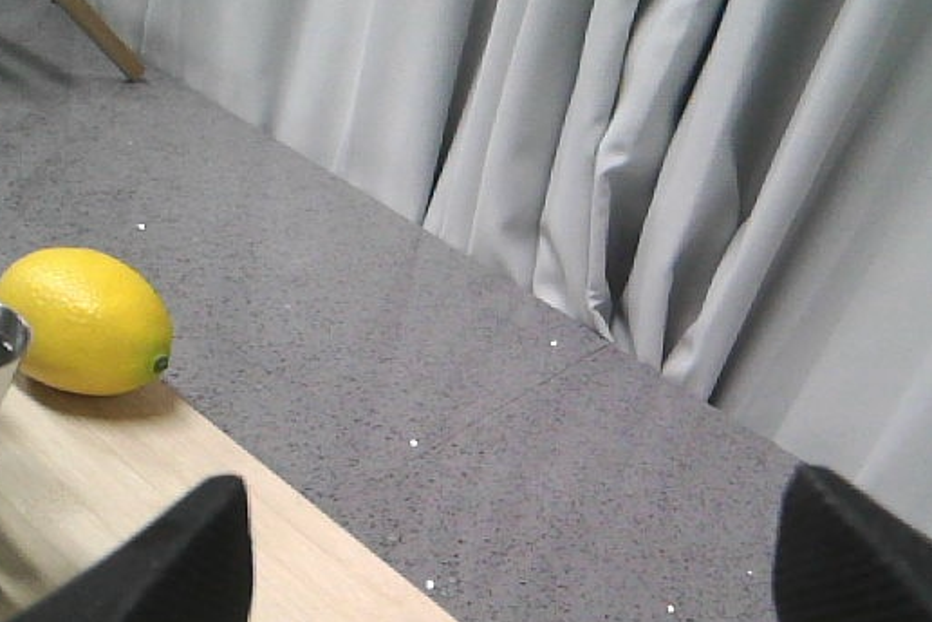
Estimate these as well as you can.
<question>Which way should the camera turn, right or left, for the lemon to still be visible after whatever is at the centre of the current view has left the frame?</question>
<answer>Left</answer>
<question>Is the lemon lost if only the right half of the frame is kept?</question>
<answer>Yes</answer>
